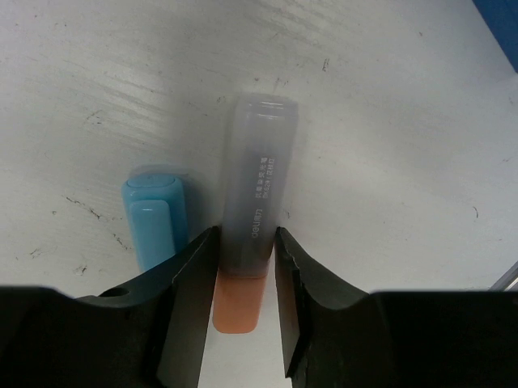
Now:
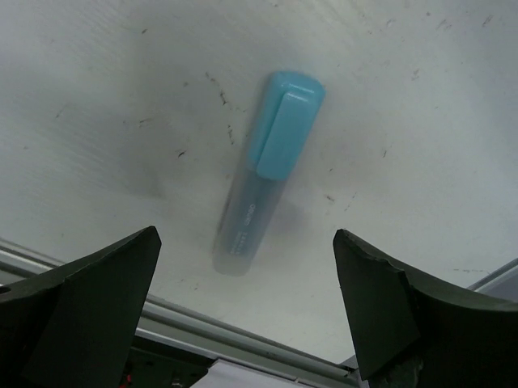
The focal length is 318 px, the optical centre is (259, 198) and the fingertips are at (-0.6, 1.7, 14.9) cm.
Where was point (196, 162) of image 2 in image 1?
[102, 273]
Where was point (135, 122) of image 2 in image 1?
[26, 255]
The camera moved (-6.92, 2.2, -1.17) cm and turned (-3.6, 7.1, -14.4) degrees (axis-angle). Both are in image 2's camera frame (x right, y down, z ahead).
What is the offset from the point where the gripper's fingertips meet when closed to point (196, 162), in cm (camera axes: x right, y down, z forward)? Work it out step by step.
Same point in image 1: (102, 273)
Lens distortion: small
Corrected for the turn = (102, 273) rotated by (3.6, -7.1, 14.4) degrees = (39, 208)
Shift in x = 39 - 196 = -157 px
Pixels from centre = 39 - 259 = -220 px
Depth = (focal length * move right - pixels from centre * move ahead) / shift = (318 * (-6.92) - (-220) * (-1.17)) / (-157) = (-2200.56 - 257.4) / (-157) = -2457.96 / (-157) = 15.7 cm
Right of the camera = (x - centre x) * depth / focal length = (196 - 259) * 15.7 / 318 = -3.1 cm
Down from the camera = (y - centre y) * depth / focal length = (162 - 198) * 15.7 / 318 = -1.8 cm
Offset = (right, down, depth) - fingertips = (-3.1, -1.8, 15.7) - (-0.6, 1.7, 14.9) = (-2.5, -3.5, 0.8) cm
If I closed now, would that point be between the fingertips? no
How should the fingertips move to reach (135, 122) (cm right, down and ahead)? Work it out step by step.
Same point in image 1: (26, 255)
Lens distortion: small
Corrected for the turn = (26, 255) rotated by (3.6, -7.1, 14.4) degrees = (-45, 169)
Shift in x = -45 - 135 = -180 px
Pixels from centre = -45 - 259 = -304 px
Depth = (focal length * move right - pixels from centre * move ahead) / shift = (318 * (-6.92) - (-304) * (-1.17)) / (-180) = (-2200.56 - 355.68) / (-180) = -2556.24 / (-180) = 14.2 cm
Right of the camera = (x - centre x) * depth / focal length = (135 - 259) * 14.2 / 318 = -5.5 cm
Down from the camera = (y - centre y) * depth / focal length = (122 - 198) * 14.2 / 318 = -3.4 cm
Offset = (right, down, depth) - fingertips = (-5.5, -3.4, 14.2) - (-0.6, 1.7, 14.9) = (-4.9, -5.1, -0.7) cm
If I closed now, would that point be between the fingertips? no
